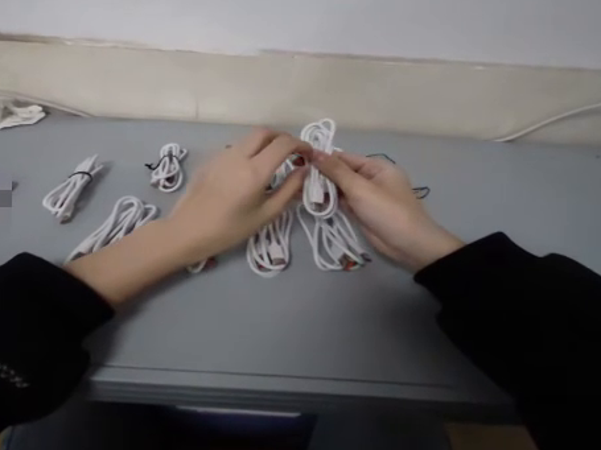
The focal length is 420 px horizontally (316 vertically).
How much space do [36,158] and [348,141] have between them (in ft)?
1.222

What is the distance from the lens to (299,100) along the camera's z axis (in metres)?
0.513

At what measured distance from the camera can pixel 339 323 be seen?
32.5 centimetres

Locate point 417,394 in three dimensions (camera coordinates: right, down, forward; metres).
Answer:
(0.067, 0.132, 0.307)

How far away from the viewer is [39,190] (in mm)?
374

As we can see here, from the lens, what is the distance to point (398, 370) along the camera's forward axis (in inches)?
12.37

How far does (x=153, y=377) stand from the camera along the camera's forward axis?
0.269m

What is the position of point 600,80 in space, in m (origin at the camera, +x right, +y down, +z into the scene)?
(0.357, -0.233, 0.519)

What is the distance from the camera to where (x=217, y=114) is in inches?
20.47

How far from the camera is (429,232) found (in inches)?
11.69

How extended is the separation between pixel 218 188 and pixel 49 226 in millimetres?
182

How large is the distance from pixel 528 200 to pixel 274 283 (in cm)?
31.0

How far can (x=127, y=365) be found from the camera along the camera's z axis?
0.875 ft

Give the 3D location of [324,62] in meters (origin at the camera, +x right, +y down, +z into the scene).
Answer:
(0.031, -0.259, 0.471)

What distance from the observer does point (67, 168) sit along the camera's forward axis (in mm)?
402
